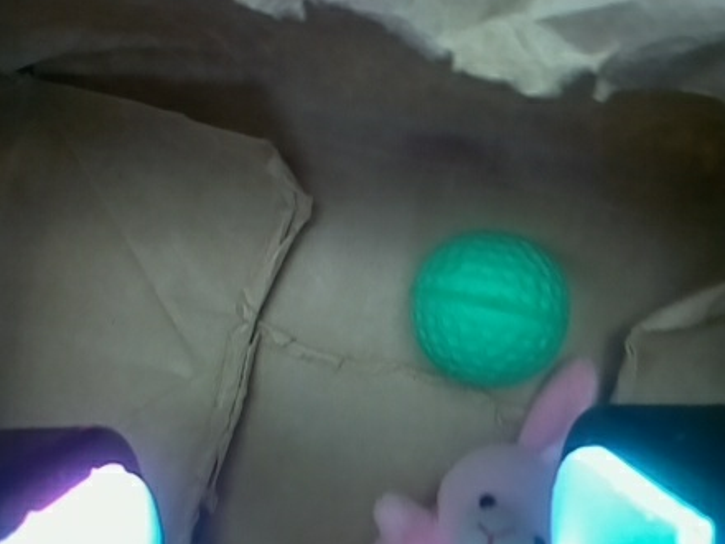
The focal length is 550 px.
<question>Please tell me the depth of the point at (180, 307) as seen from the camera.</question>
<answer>About 15.3 centimetres.</answer>
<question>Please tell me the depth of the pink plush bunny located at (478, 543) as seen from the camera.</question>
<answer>About 12.5 centimetres.</answer>
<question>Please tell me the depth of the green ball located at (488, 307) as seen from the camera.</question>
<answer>About 11.9 centimetres.</answer>
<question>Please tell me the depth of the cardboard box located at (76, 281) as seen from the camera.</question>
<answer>About 15.3 centimetres.</answer>
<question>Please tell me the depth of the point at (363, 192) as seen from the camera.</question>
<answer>About 15.4 centimetres.</answer>
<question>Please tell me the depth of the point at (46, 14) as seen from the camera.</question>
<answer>About 11.7 centimetres.</answer>
